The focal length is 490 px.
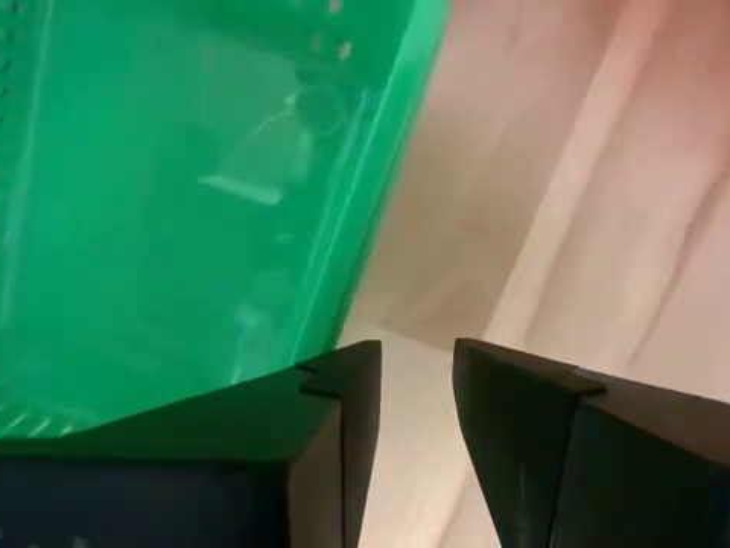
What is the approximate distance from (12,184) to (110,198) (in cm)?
3.1

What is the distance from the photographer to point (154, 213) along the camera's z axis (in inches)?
6.00

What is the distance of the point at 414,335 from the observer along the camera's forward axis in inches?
5.82

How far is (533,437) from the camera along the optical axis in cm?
7.0

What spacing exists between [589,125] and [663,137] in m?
0.02

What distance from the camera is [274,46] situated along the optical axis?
135 mm

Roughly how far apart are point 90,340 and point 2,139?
0.07m

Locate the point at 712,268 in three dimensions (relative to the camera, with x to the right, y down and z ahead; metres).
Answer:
(0.095, -0.001, 0.131)

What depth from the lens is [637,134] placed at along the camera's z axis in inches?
4.98

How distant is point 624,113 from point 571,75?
0.056 feet

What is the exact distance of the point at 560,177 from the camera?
13.2cm

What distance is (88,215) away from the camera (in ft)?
0.51

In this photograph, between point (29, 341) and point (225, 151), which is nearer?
point (225, 151)

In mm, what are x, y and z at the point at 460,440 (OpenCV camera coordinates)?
(30, 52, 154)

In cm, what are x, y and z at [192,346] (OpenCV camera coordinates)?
(-5.6, 2.4, 16.1)

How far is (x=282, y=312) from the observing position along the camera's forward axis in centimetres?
15.4

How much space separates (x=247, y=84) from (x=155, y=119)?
3.0 cm

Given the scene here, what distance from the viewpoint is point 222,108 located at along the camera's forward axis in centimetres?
14.2

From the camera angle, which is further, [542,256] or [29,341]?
[29,341]

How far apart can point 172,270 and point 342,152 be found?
2.59 inches

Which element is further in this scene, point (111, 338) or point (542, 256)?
point (111, 338)
